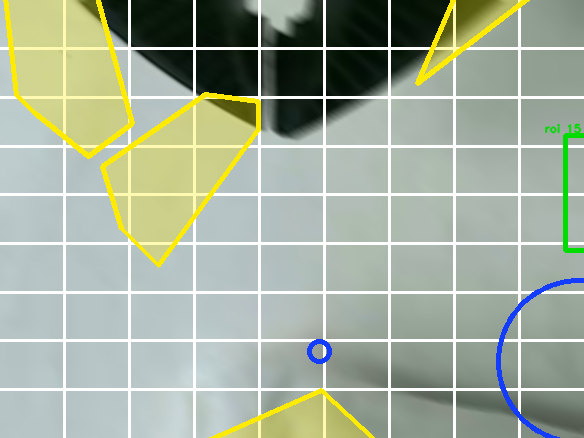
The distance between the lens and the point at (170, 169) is 18.9 cm.
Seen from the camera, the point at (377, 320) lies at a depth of 17.8 cm.
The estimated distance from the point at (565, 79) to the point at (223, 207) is 9.5 cm.
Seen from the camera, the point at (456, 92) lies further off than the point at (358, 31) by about 9.1 cm.
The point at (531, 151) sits 19.0 cm from the camera.
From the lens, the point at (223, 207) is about 18.6 cm away.
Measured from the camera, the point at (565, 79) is 19.5 cm away.
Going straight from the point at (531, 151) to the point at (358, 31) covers 10.1 cm.
